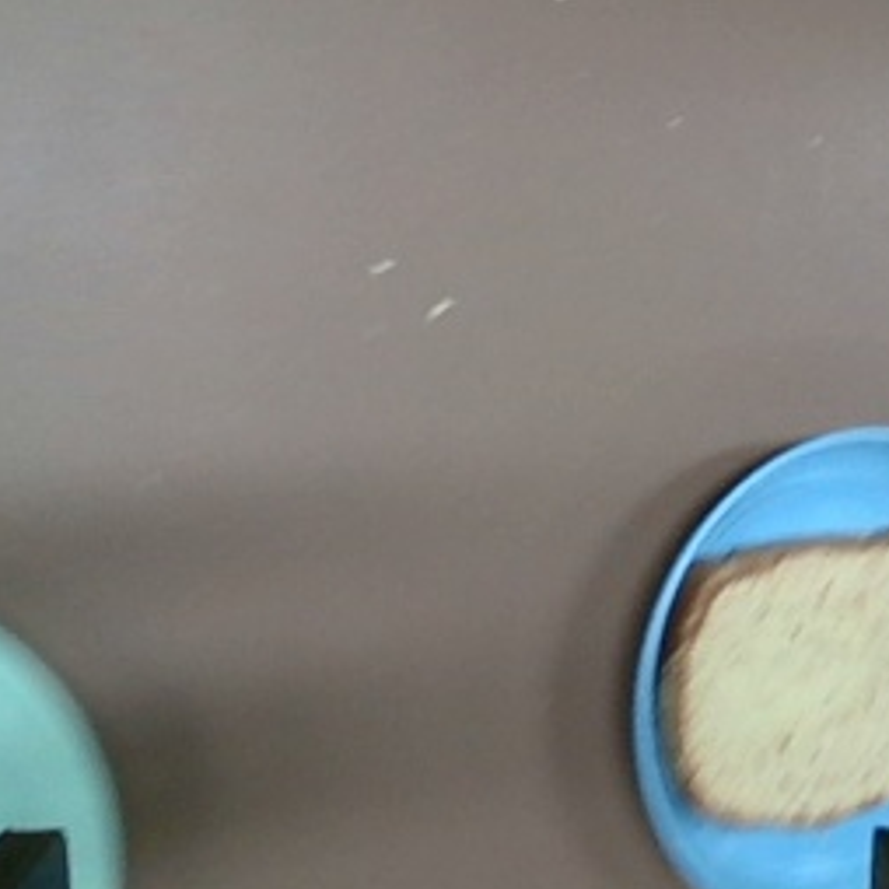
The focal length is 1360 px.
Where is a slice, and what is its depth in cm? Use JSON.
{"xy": [817, 659], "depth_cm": 52.5}
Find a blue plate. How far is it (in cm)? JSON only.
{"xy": [785, 887], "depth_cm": 53.0}
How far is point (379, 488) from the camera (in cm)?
46.8
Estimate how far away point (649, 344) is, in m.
0.51
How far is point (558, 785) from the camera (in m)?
0.50
